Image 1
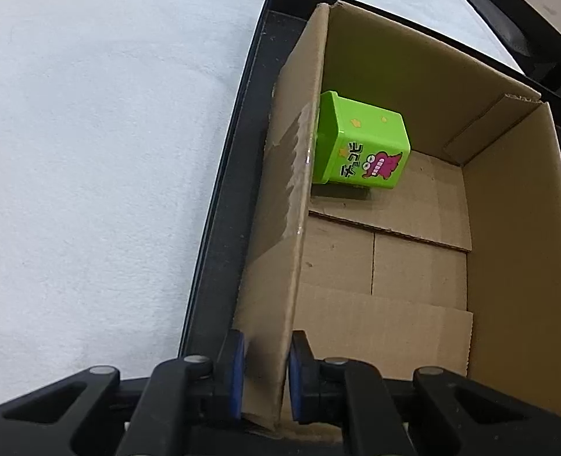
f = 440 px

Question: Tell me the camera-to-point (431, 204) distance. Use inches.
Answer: 11.1

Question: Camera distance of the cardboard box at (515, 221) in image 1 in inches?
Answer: 9.4

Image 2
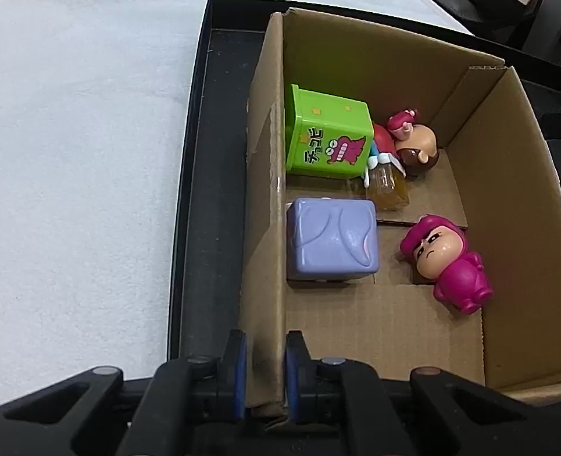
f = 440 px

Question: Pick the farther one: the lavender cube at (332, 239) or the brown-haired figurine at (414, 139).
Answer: brown-haired figurine

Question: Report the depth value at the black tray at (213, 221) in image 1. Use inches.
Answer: 9.8

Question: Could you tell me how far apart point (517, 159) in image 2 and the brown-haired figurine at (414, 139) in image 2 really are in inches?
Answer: 2.8

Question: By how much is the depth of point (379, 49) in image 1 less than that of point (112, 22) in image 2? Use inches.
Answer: 4.5

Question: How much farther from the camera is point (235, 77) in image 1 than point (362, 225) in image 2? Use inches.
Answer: 3.0

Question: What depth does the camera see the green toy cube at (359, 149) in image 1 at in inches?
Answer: 8.9

